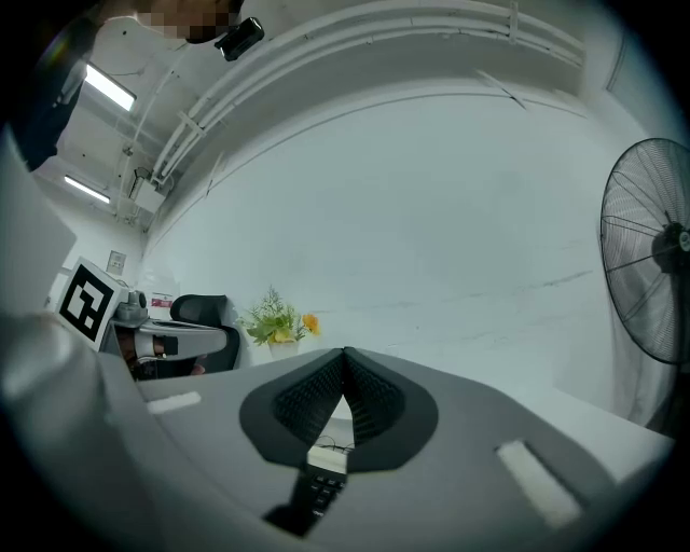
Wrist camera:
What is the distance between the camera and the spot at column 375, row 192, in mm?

537 millimeters.

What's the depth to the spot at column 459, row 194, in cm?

42.9 centimeters.

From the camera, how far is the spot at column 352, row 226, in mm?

536 millimeters.

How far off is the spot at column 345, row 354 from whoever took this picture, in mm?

99 millimeters.

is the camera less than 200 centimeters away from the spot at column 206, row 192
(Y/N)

Y.

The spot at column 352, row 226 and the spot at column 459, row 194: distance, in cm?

37.3 centimeters.

